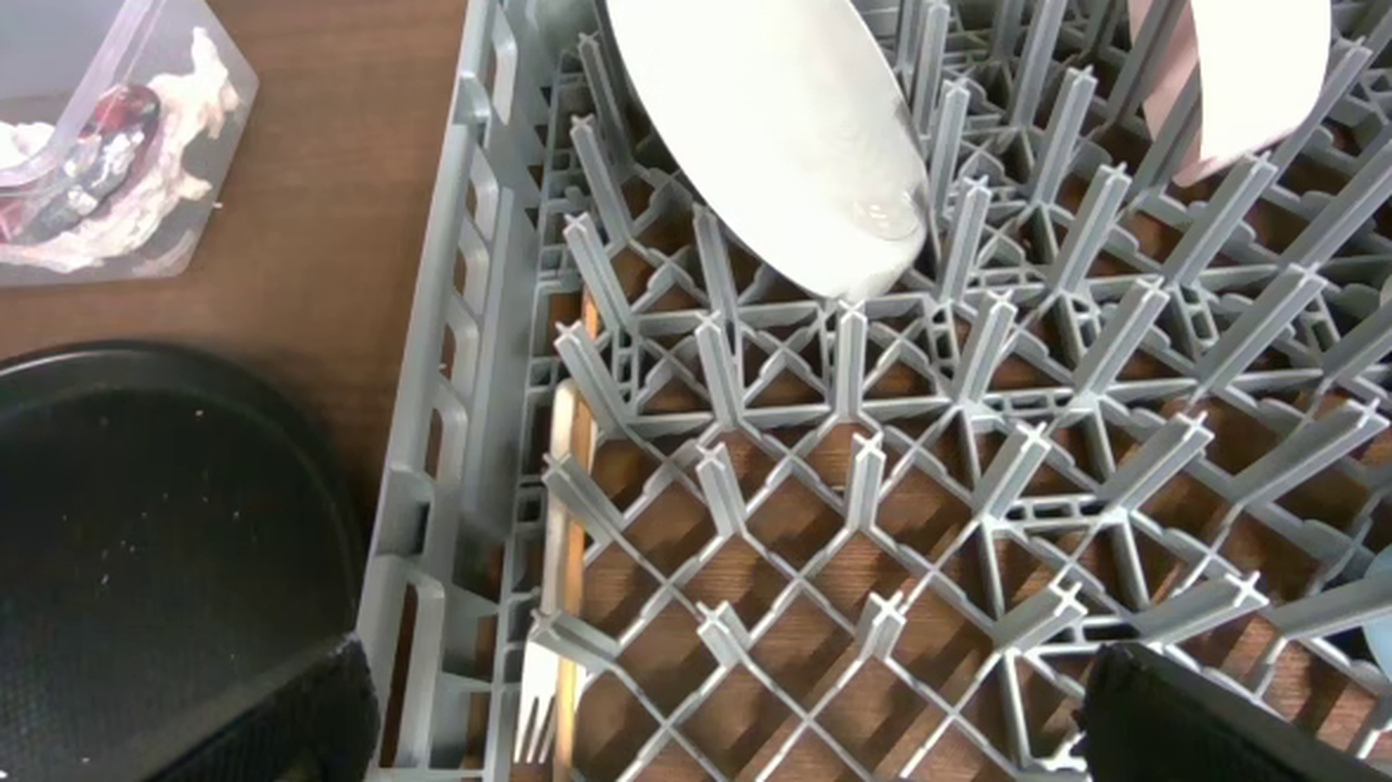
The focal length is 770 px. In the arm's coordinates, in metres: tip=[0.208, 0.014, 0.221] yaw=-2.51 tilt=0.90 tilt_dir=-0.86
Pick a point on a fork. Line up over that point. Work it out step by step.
Fork: at (540, 674)
Where the gripper would land: (789, 751)
Gap right in the image ≈ -0.100 m
Gap up in the image ≈ 0.027 m
Image right, in the arm's axes = (cos(yaw), sin(yaw)) = (cos(-2.51), sin(-2.51)) = (-0.807, -0.590)
Image up, in the arm's axes = (-sin(yaw), cos(yaw)) = (0.590, -0.807)
Move = gap right × image right + gap up × image up = -0.100 × (-0.807, -0.590) + 0.027 × (0.590, -0.807) = (0.097, 0.037) m
New position = tip + move = (0.208, 0.014) + (0.097, 0.037) = (0.305, 0.051) m
Distance to move = √(0.097² + 0.037²) = 0.104 m
Lined up already (within 0.02 m)? 0.104 ≥ 0.02, so no
